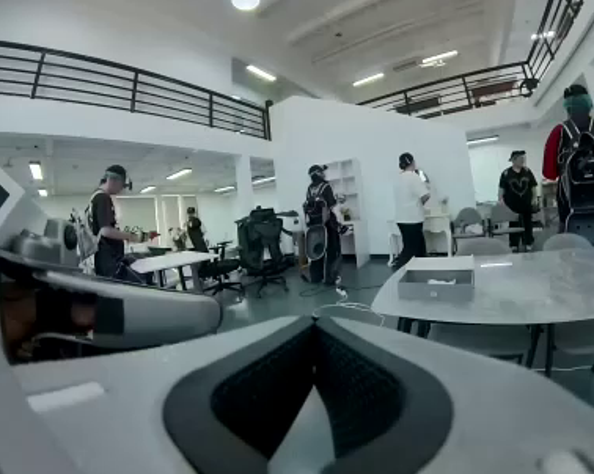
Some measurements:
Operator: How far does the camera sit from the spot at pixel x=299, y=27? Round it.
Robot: 5.0 m
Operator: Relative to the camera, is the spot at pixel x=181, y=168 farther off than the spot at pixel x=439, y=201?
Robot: yes
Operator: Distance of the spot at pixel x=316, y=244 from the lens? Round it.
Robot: 3.1 m
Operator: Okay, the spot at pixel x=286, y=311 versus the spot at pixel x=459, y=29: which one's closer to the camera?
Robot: the spot at pixel x=286, y=311
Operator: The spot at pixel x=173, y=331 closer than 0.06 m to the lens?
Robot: no
